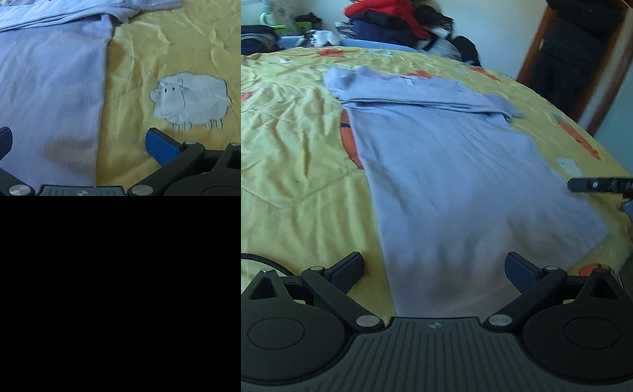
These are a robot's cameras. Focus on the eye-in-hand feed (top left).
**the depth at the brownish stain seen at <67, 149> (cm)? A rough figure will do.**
About 15 centimetres.

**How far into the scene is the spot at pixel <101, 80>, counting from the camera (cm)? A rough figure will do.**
About 20 centimetres.

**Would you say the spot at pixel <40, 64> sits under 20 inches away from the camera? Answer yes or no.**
Yes.

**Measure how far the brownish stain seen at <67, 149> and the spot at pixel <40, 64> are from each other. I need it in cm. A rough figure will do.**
About 12 centimetres.

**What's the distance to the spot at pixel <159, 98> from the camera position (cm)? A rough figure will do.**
About 18 centimetres.

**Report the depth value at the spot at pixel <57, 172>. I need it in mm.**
About 138 millimetres.

